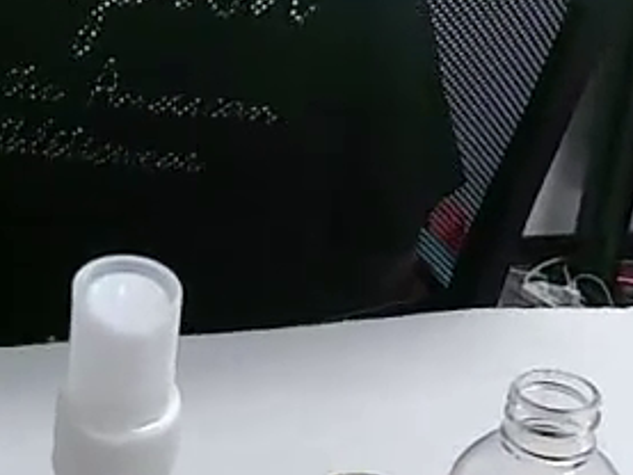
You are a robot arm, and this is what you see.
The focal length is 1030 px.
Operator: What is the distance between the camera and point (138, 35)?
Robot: Around 550 mm.
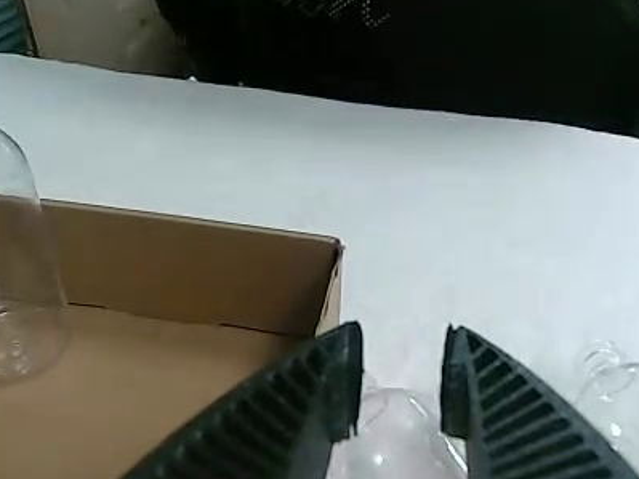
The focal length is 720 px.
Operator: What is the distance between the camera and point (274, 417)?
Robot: Around 109 mm.
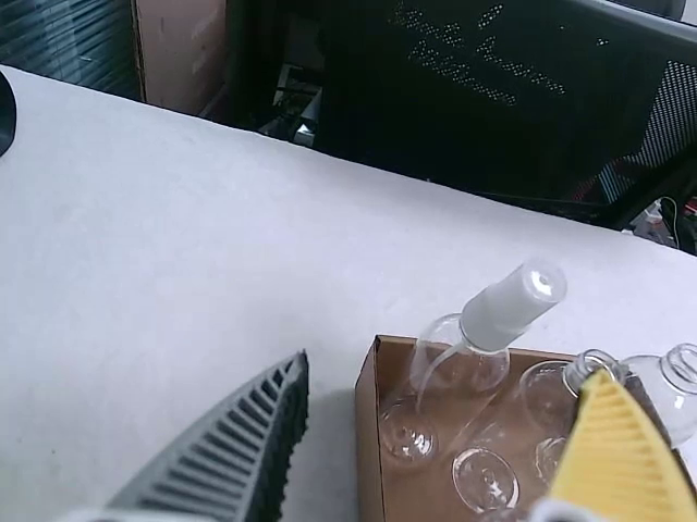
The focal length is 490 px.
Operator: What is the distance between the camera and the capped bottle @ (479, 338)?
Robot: Around 204 mm.
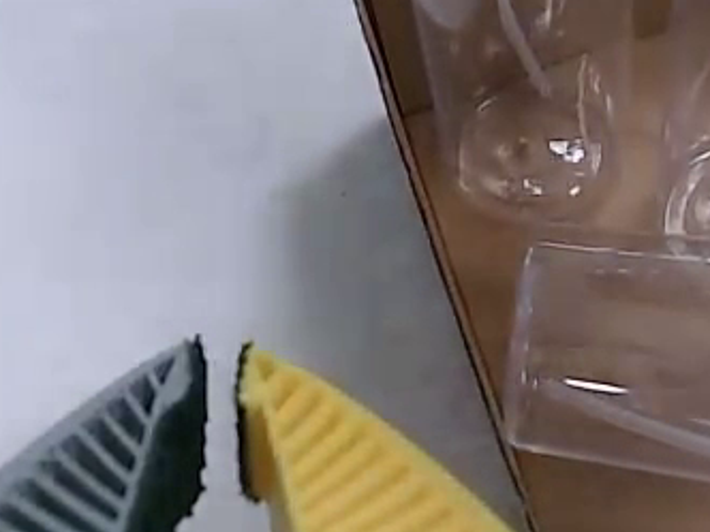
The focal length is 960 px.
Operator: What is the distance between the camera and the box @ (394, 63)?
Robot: Around 234 mm.
